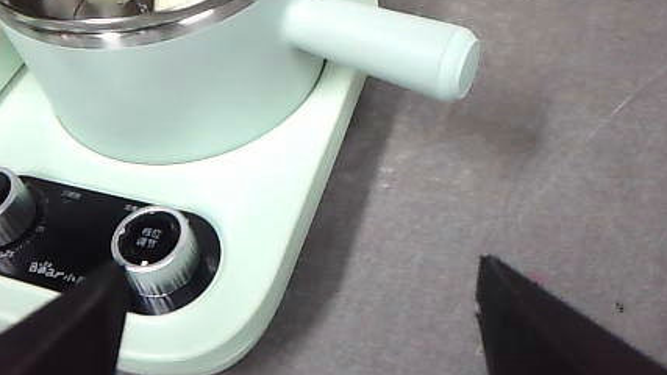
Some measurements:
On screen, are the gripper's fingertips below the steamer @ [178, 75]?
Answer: yes
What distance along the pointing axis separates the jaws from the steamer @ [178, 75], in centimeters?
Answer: 17.9 centimeters
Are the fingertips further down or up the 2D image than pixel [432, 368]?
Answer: up
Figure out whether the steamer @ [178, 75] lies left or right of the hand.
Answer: left
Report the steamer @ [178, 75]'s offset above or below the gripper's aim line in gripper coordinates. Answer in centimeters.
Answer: down 2.1 centimeters
